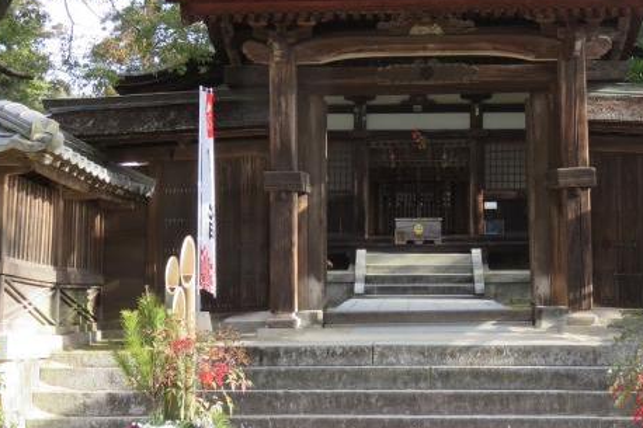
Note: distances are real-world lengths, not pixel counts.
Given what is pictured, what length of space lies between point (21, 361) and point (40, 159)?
6.18 feet

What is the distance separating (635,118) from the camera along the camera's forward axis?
43.2 ft

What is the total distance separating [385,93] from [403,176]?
9069 mm

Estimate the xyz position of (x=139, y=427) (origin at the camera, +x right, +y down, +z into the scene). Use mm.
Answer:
(-1315, 1552, 7547)

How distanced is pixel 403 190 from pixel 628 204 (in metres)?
9.08

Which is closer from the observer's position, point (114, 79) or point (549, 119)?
point (549, 119)

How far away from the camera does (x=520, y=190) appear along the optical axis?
64.4 ft

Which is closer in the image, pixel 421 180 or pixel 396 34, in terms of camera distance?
pixel 396 34

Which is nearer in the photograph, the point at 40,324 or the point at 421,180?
the point at 40,324

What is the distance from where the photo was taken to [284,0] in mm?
11508

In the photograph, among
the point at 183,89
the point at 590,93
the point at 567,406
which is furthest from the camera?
the point at 183,89

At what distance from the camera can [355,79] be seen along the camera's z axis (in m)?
12.4

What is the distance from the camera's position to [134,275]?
13803mm

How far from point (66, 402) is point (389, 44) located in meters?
5.47

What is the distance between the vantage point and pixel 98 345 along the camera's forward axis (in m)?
12.0

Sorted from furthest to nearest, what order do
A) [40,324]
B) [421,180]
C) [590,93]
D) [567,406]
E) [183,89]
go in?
1. [421,180]
2. [183,89]
3. [590,93]
4. [40,324]
5. [567,406]

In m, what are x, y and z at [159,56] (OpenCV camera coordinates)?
(-3.35, -3.27, 21.18)

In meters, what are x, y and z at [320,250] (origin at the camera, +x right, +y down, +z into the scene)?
(0.00, 0.45, 12.55)

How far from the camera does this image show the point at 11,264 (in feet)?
31.8

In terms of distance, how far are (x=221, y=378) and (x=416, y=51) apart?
570cm

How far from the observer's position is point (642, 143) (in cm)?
1344

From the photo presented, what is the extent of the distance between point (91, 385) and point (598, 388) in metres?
4.88

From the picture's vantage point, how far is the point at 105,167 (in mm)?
12433
